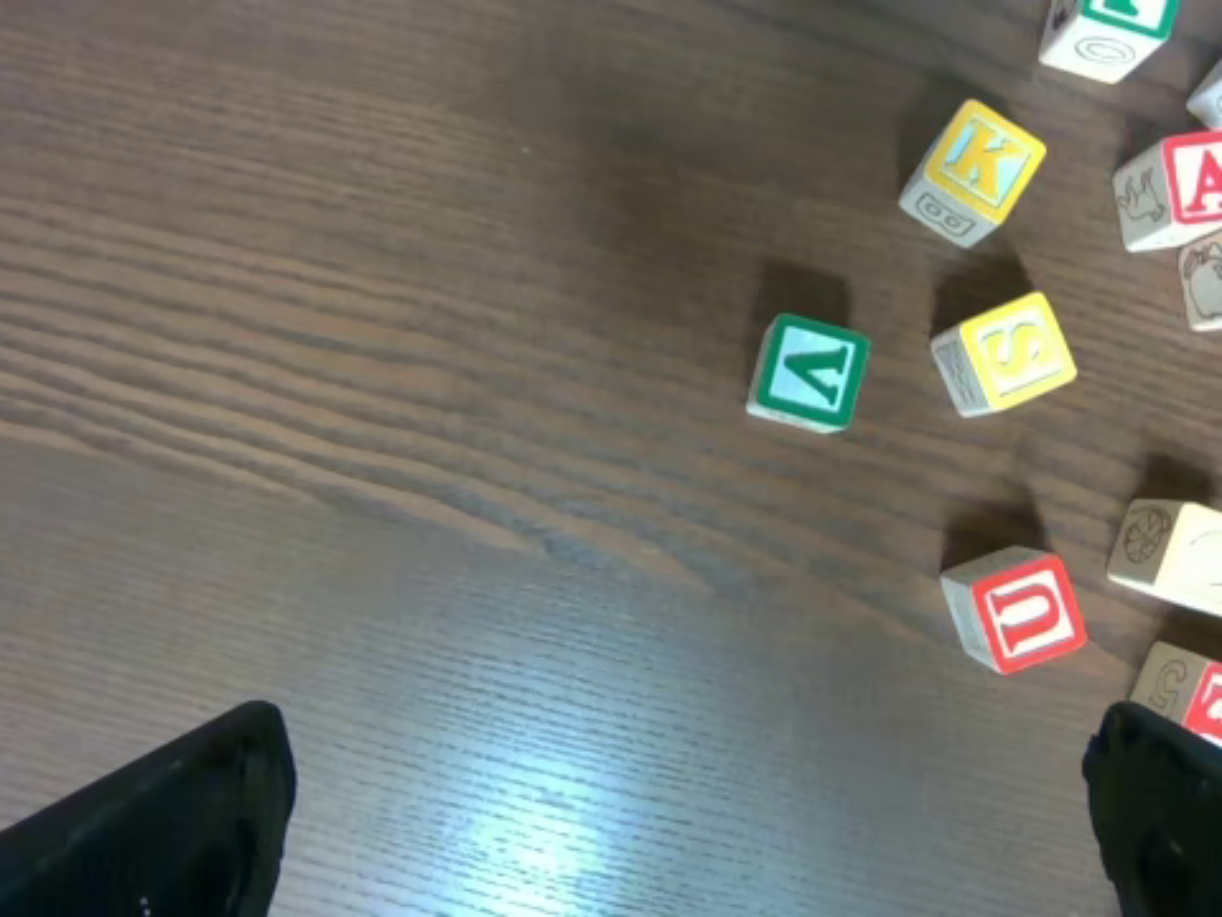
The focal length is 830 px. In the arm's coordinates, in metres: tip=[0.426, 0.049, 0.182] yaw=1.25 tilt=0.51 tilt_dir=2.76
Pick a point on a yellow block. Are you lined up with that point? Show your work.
Yellow block: pixel (986, 156)
Going straight down, the gripper lands at: (659, 584)
Gap right in the picture ≈ 0.100 m
Gap up in the picture ≈ 0.139 m
Picture right, in the arm's axes = (cos(yaw), sin(yaw)) = (cos(1.25), sin(1.25)) = (0.315, 0.949)
Picture up, in the arm's axes = (-sin(yaw), cos(yaw)) = (-0.949, 0.315)
Move = gap right * picture right + gap up * picture up = 0.100 * (0.315, 0.949) + 0.139 * (-0.949, 0.315) = (-0.100, 0.139) m
New position = tip + move = (0.426, 0.049) + (-0.100, 0.139) = (0.326, 0.188) m
Distance to move = sqrt((-0.100)^2 + 0.139^2) = 0.171 m
Lined up (within 0.02 m)? 0.171 >= 0.02, so no
